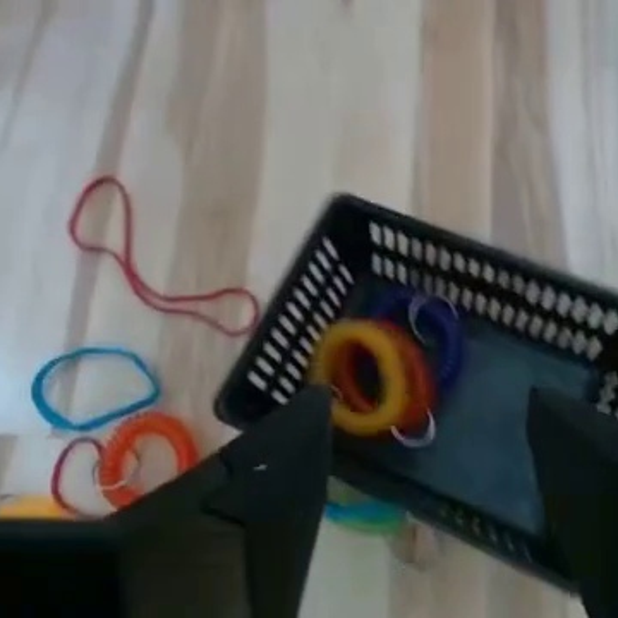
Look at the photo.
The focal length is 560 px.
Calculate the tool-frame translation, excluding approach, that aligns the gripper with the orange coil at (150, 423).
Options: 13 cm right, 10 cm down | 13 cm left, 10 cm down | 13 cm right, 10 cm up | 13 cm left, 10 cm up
13 cm left, 10 cm down
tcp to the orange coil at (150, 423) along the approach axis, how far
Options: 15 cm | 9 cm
15 cm
